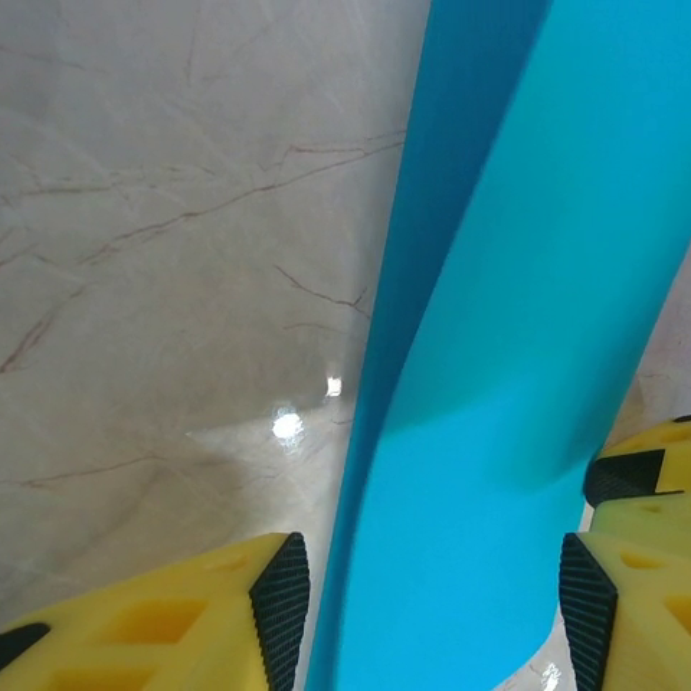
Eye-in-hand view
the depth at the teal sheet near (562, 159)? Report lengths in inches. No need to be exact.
Roughly 4 inches from the viewpoint.

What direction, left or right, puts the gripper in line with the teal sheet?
The teal sheet? right.

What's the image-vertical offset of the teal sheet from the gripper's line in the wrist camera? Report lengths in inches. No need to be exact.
A correction of 2 inches up.

